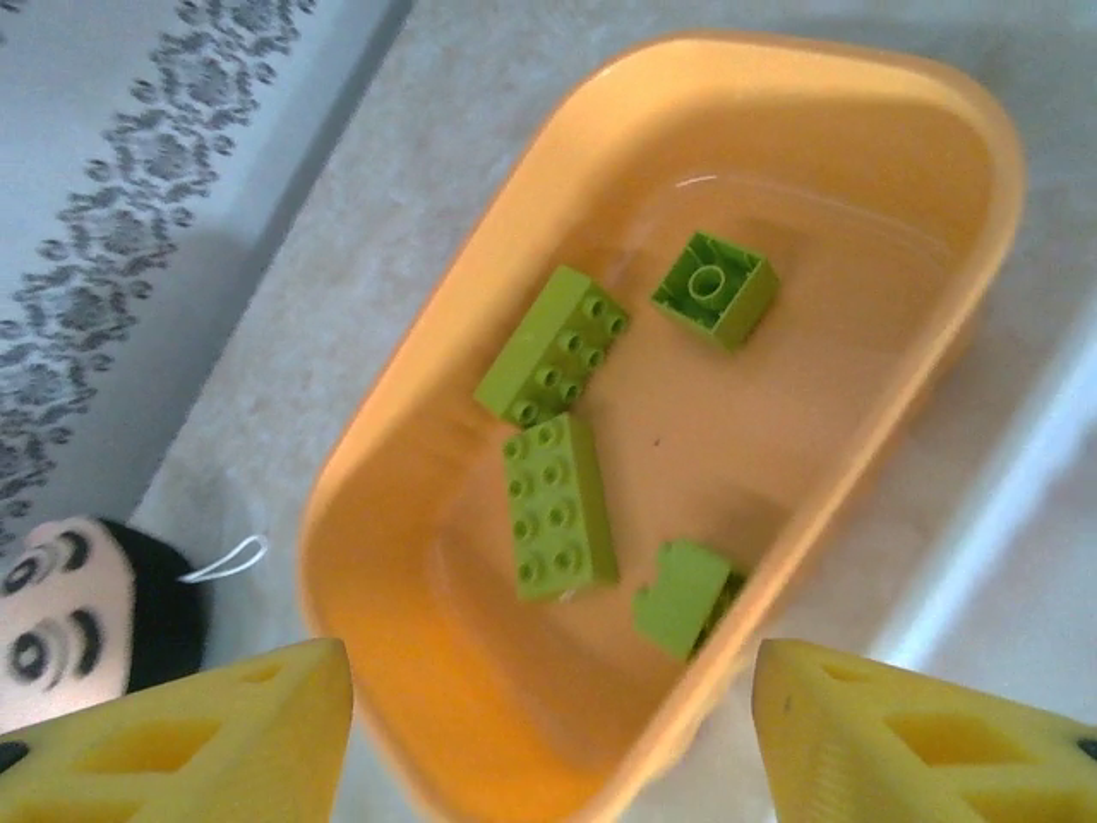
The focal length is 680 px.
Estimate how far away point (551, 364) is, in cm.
26.0
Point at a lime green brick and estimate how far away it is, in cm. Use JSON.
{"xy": [539, 376], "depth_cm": 25.7}
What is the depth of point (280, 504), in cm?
37.6
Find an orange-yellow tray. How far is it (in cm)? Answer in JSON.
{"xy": [866, 167], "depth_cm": 21.3}
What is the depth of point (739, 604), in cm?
15.6
